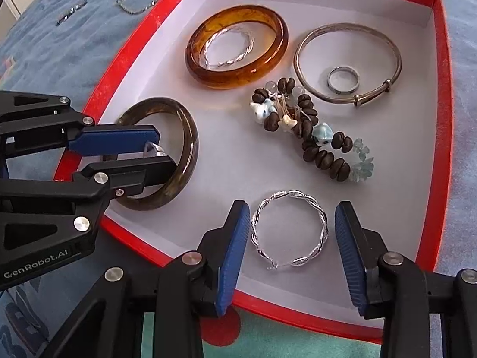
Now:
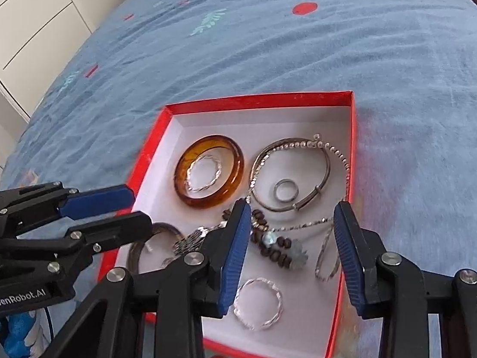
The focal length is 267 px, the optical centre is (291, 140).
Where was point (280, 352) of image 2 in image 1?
[315, 306]
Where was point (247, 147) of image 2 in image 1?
[294, 24]
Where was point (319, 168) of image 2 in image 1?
[388, 64]
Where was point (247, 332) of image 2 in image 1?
[267, 272]
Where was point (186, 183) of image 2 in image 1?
[202, 56]
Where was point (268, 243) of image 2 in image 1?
[320, 138]
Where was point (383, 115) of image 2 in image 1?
[455, 33]
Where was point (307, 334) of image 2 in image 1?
hidden
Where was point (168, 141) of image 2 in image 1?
[186, 8]
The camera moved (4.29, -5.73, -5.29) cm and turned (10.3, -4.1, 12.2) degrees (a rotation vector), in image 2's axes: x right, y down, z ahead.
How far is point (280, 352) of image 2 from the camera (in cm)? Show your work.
Match in image 1: (315, 306)
Lens distortion: too large to triangulate
Depth by eye ≈ 14.0 cm
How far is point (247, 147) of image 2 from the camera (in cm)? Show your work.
Match in image 1: (294, 24)
Lens distortion: too large to triangulate
Depth by eye ≈ 25.1 cm
